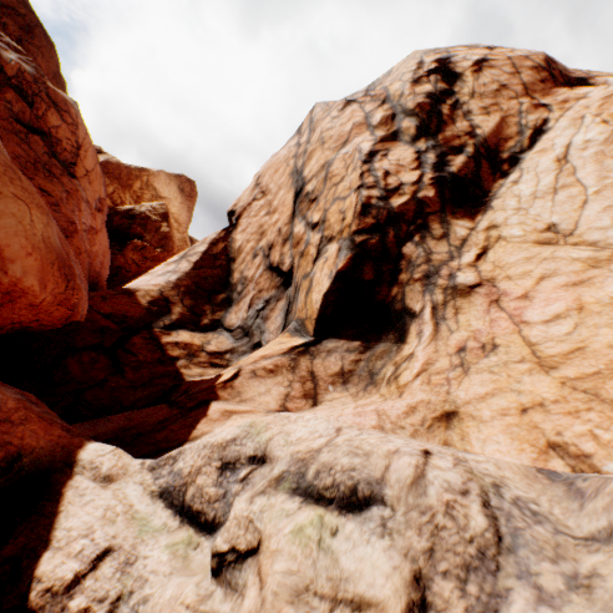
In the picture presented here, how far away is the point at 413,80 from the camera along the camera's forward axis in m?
17.6

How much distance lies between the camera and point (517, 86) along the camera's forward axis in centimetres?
1648

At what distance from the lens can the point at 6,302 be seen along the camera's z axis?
991 centimetres

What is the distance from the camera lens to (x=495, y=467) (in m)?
3.41

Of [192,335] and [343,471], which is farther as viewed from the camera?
[192,335]

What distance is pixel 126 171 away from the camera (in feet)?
195

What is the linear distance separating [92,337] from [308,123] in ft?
49.4

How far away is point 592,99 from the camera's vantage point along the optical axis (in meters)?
14.9

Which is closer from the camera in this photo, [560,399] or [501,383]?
[560,399]

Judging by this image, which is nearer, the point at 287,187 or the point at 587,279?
the point at 587,279

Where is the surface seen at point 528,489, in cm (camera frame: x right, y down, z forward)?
(182, 149, 317)

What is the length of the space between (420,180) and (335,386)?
8.20 metres

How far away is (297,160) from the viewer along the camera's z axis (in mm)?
20198

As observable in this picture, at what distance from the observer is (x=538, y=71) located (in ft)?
55.3

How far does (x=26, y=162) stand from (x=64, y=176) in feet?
10.4

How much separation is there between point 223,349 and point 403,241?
925 centimetres

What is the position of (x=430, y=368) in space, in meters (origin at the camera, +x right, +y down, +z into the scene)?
(3.06, 1.51, 9.64)

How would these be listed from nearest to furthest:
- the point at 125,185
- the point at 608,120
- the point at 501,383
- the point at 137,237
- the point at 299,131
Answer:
1. the point at 501,383
2. the point at 608,120
3. the point at 299,131
4. the point at 137,237
5. the point at 125,185

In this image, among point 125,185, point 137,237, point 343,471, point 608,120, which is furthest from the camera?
point 125,185

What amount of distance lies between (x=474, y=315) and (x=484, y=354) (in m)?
1.48

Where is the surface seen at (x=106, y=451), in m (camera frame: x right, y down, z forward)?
(-3.36, 2.45, 6.89)

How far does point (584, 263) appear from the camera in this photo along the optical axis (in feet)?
33.4

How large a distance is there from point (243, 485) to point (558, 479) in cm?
359
